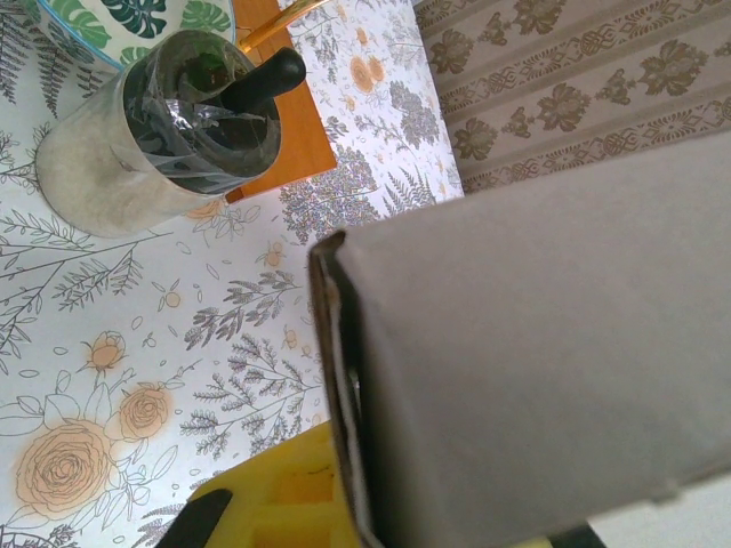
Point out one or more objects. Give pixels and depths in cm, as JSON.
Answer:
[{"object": "black-lidded jar", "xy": [149, 148], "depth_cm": 16.9}]

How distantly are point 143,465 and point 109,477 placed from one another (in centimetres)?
1.7

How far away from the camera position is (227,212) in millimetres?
311

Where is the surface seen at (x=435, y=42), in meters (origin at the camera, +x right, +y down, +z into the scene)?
(0.107, -0.373, 0.711)

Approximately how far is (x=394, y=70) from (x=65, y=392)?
0.51m

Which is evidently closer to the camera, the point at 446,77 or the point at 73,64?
the point at 73,64

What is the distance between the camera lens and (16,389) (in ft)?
0.65

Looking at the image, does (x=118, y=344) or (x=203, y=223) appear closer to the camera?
(x=118, y=344)

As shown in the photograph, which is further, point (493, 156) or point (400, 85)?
point (493, 156)

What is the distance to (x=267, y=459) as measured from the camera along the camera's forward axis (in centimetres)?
7.3

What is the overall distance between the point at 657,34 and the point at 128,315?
68.1 cm

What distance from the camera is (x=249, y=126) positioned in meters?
0.19

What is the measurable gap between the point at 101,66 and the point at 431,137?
474mm

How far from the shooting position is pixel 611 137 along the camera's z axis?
618mm

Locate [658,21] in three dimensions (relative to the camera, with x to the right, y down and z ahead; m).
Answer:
(0.368, -0.323, 0.561)

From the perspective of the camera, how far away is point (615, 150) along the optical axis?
2.033 ft

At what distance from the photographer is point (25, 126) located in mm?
218

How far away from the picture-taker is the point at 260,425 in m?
0.30
